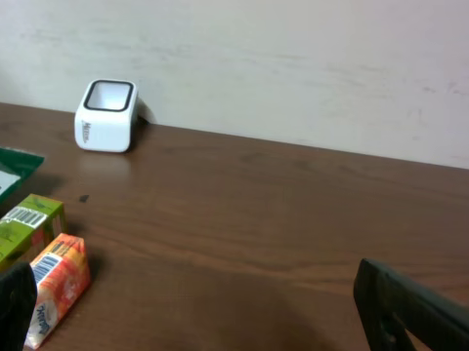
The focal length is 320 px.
> So how far away from us is the white scanner in this picture? Use centimeters. Answer in JSON.
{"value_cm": 48.5}
> How far should the jaws open to grab the white scanner? Use centimeters. Answer in JSON.
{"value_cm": 9.1}
> What's the spatial distance between the orange carton at (x=60, y=266) and the white scanner at (x=106, y=117)? Use centimeters. Answer in JSON.
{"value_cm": 29.3}
> The orange carton is how far from the camera? Use centimeters. Answer in JSON.
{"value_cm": 24.0}
